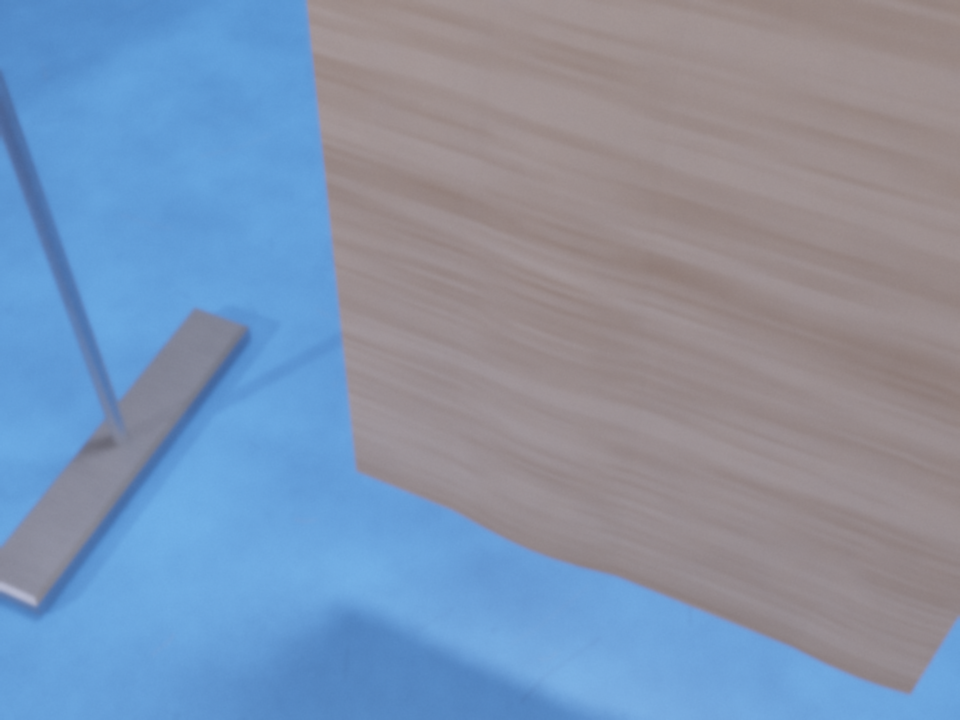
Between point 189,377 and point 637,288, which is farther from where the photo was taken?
point 189,377

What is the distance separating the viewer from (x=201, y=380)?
55.5cm

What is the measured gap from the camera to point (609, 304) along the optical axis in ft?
1.067

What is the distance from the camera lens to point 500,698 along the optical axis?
18.58 inches

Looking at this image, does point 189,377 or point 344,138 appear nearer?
point 344,138

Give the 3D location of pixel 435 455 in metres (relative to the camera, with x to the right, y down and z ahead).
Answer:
(-0.015, 0.032, 0.415)

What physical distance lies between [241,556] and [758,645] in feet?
0.693

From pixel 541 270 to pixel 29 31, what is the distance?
53.1 cm

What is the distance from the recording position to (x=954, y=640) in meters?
0.489

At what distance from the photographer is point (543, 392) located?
1.187 ft

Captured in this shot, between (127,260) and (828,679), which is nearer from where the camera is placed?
(828,679)

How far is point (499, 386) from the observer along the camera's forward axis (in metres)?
0.371

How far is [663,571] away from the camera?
1.328 ft

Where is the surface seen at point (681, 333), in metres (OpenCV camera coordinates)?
(0.052, -0.007, 0.322)

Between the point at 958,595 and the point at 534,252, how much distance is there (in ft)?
0.508

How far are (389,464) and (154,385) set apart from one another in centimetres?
16.7

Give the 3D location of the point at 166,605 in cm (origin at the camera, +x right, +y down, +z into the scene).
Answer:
(-12.5, 9.8, 49.6)

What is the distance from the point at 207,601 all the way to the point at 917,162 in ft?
1.121

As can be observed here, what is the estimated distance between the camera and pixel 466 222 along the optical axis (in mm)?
328

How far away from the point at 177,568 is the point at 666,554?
0.215 meters

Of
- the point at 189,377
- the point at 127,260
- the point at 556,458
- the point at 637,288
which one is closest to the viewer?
the point at 637,288

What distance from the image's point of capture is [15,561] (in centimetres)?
49.5

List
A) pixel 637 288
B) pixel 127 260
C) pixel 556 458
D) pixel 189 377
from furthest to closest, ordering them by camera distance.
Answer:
pixel 127 260, pixel 189 377, pixel 556 458, pixel 637 288
